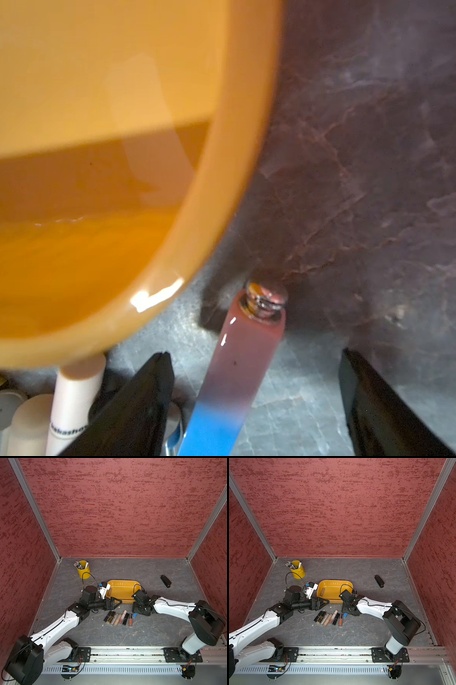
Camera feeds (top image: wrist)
> how far left right up down to get on the glossy pink-to-blue square-sided lipstick tube near (241, 367)
left by 0.5 cm; up by 0.5 cm
